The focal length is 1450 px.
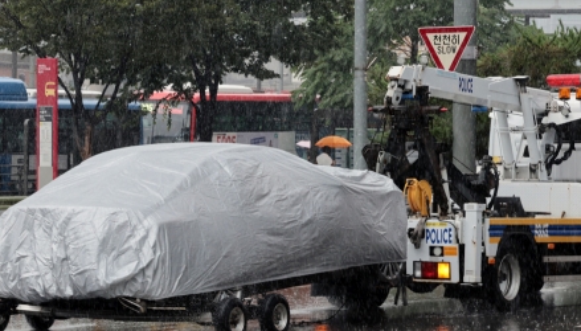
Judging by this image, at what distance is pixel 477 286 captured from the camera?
16443 mm

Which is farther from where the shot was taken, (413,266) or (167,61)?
(167,61)

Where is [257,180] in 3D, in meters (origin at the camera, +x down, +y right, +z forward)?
(0.15, -0.32, 13.92)

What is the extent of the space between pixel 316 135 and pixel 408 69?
39785 millimetres

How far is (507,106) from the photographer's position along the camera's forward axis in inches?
713

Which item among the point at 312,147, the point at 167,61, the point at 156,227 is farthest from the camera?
the point at 312,147

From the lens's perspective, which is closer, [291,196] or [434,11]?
[291,196]

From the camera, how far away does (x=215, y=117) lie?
51947 mm

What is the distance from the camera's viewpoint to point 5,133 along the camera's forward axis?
48.6 meters

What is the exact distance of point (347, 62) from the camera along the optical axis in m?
54.1

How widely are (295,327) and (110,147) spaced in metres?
37.3

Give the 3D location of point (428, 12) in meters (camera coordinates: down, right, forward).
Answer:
(-5.47, 4.93, 51.95)

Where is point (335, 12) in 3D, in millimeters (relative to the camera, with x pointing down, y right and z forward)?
(-5068, 1492, 48210)

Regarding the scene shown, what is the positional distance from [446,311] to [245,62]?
107ft

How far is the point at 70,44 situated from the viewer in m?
41.6

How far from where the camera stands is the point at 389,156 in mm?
16567

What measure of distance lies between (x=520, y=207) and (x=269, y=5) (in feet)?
97.9

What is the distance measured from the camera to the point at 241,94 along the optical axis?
181 ft

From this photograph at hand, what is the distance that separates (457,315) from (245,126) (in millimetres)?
39028

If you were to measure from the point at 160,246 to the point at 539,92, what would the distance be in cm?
745

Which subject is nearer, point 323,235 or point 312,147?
point 323,235

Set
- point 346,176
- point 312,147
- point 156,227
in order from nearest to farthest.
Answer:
point 156,227, point 346,176, point 312,147

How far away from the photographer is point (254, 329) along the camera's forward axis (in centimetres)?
1455
